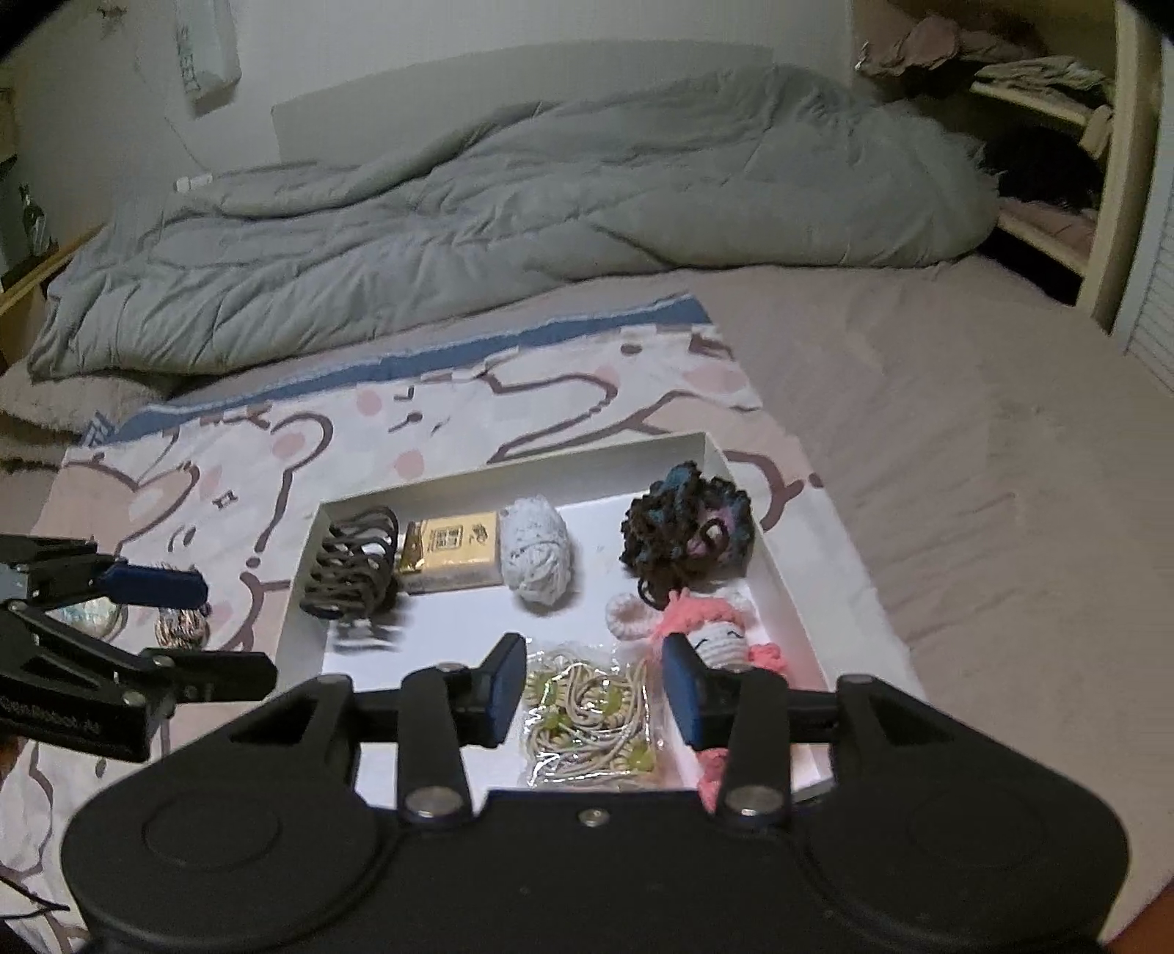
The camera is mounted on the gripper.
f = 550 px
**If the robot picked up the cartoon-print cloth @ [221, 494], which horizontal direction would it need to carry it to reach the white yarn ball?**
right

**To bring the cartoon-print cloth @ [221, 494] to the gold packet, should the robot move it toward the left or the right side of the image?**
right

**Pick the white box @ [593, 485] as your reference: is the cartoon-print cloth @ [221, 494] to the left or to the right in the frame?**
left

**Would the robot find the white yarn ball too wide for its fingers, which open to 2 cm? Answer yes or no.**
Yes

